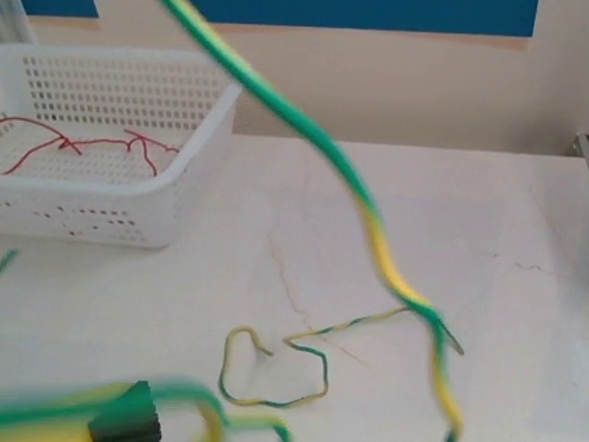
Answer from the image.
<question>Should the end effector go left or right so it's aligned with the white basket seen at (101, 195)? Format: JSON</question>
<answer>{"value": "left"}</answer>
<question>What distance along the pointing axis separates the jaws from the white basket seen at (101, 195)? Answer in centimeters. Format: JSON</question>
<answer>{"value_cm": 33.4}</answer>
